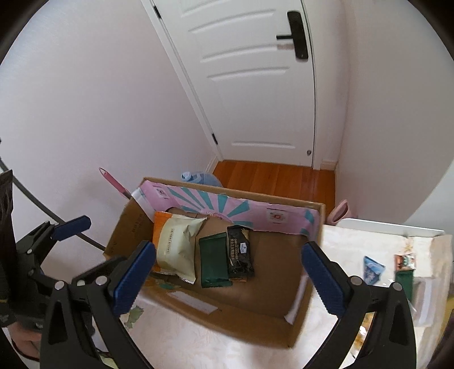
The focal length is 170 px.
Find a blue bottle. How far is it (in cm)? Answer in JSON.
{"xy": [197, 177], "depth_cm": 87.6}
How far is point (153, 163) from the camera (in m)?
0.917
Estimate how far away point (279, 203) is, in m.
0.210
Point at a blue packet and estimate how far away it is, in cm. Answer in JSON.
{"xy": [369, 264], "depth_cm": 19.4}
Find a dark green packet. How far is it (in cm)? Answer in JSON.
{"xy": [213, 253], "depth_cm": 28.9}
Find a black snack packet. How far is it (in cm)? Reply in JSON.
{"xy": [240, 267], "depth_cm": 25.1}
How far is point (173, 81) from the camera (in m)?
0.889
